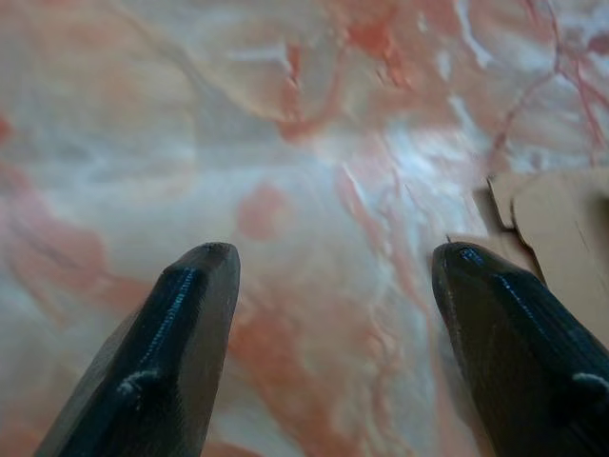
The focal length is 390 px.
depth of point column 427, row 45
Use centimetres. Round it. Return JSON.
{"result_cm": 24}
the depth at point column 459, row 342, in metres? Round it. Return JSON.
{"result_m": 0.09}
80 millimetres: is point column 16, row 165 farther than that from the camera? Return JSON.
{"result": true}
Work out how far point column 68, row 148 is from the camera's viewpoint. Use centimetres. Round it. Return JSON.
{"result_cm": 18}
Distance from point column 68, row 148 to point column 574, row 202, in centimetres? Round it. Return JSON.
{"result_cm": 24}
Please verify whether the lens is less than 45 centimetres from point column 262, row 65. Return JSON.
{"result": true}
